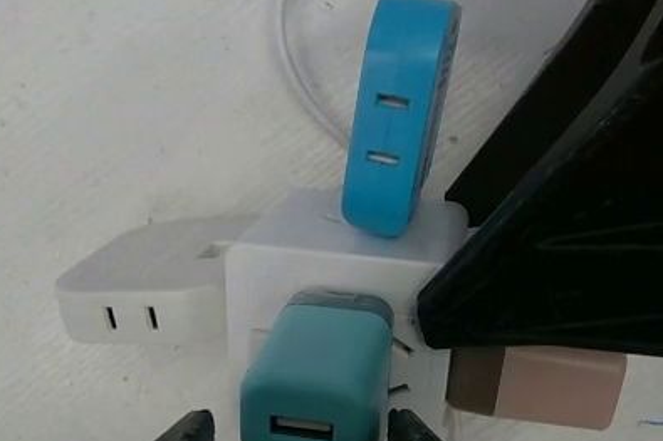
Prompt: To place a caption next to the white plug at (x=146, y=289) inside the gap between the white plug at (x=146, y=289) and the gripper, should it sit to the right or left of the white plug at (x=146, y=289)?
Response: Right

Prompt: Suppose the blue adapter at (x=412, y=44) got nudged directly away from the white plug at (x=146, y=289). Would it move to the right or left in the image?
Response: Right

